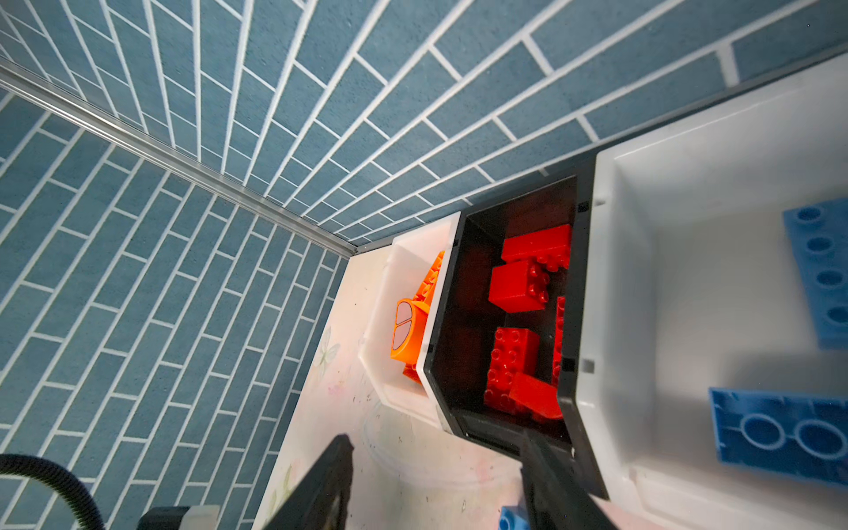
For a straight-on approach to the blue brick at pixel (696, 80), shift the end effector 18.9 cm right and 10.9 cm up.
The off-center distance of the blue lego at pixel (773, 427) from the gripper centerline is 15.3 cm right.
The red lego at pixel (519, 280) sits 18.4 cm from the gripper's fingertips.
Only counting the approach direction, the blue lego at pixel (773, 427) is forward of the fingertip plane by 2.9 cm.
In the pointing direction, the distance still to close between the jaws and the blue brick at pixel (696, 80) is 18.6 cm.
